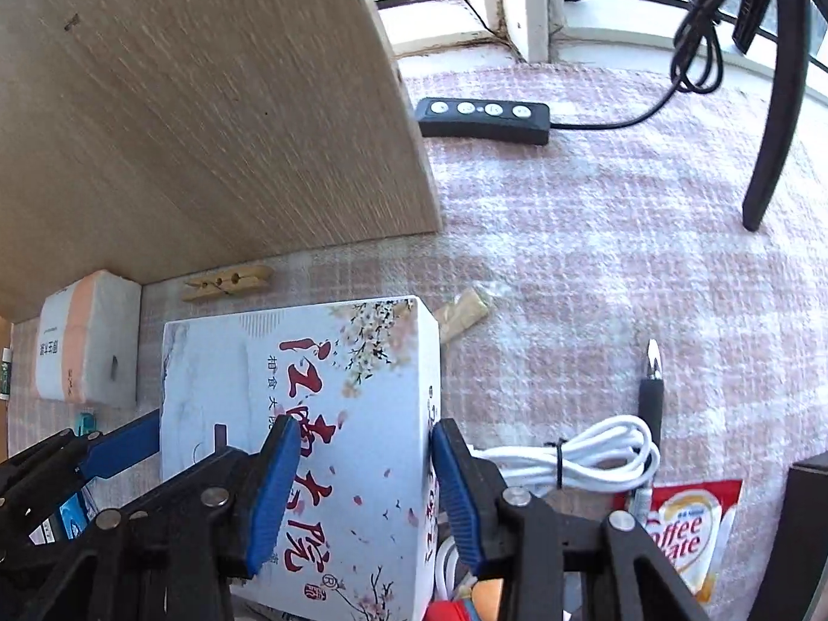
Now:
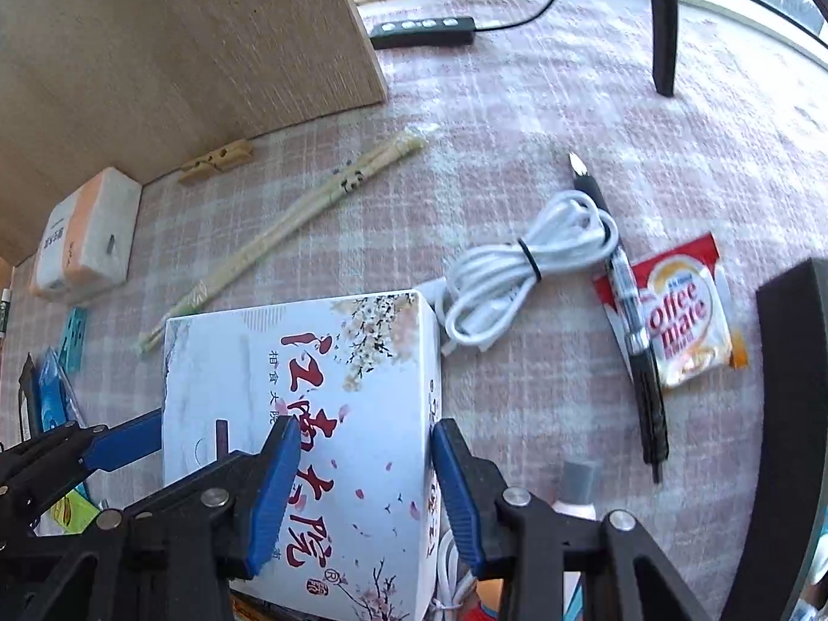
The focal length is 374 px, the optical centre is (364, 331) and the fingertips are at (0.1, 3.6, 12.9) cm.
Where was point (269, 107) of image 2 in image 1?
[288, 226]
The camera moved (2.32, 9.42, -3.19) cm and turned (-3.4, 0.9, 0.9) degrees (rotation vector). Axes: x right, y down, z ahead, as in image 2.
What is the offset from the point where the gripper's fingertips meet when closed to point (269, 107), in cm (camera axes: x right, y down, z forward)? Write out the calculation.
In image 1: (288, 226)
Lens distortion: too large to triangulate
Depth ≈ 23.3 cm
Right of the camera ≈ -7.0 cm
Down from the camera ≈ -16.5 cm
From the fingertips = (right, down, depth) - fingertips = (-7.0, -16.5, 23.3) - (0.1, 3.6, 12.9) = (-7.1, -20.1, 10.4) cm
Would closing now pinch that exact spot? no
